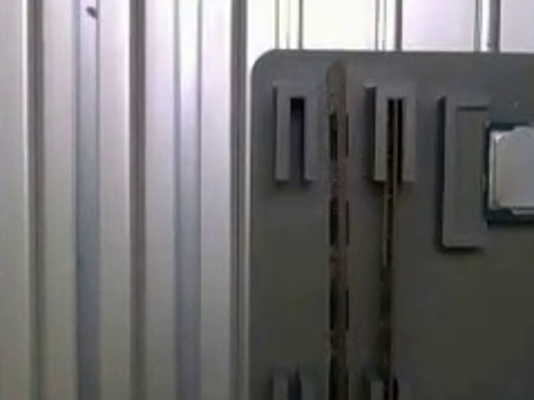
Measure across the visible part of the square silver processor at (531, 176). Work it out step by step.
Real size ≈ 3.5 cm
Edges: (531, 126), (531, 217)
Size in the image = 217 - 126 = 91 px
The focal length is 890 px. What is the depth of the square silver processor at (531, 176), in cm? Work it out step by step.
Distance = focal length · real size / size in the image = 890 · 3.5 / 91 = 34.2 cm
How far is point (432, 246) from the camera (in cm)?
34.5
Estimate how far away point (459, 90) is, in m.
0.341
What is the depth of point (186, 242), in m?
0.348
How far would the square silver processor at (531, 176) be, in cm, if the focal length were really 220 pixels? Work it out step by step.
Distance = focal length · real size / size in the image = 220 · 3.5 / 91 = 8.5 cm
